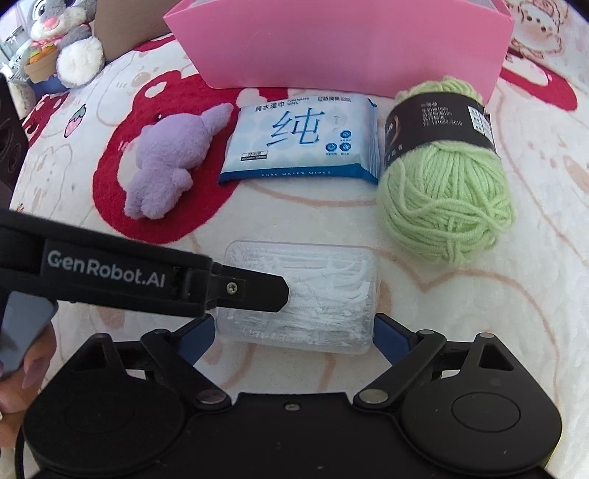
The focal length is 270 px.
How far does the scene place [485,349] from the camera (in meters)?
0.072

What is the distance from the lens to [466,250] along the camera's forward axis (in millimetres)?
116

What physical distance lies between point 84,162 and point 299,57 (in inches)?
12.10

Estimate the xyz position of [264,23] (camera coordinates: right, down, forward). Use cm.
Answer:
(-2.2, -18.4, 15.9)

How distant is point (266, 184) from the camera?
206 millimetres

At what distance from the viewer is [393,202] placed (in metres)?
0.132

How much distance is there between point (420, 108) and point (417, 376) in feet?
0.445

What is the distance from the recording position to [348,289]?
133 mm

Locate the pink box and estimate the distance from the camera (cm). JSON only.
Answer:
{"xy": [339, 44], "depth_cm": 16.5}

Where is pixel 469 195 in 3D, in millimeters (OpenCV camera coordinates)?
(81, -27, 104)

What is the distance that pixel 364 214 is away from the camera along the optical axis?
0.592 ft

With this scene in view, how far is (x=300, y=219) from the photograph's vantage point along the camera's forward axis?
190 mm

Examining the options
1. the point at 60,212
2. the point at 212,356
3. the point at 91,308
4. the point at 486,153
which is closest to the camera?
the point at 486,153

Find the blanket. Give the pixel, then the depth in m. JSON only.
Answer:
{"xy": [460, 332], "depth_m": 0.138}

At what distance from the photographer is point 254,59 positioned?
20.3cm

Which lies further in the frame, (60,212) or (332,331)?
(60,212)

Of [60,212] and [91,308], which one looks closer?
[91,308]

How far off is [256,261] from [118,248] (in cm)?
9.0

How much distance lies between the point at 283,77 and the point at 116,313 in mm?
257
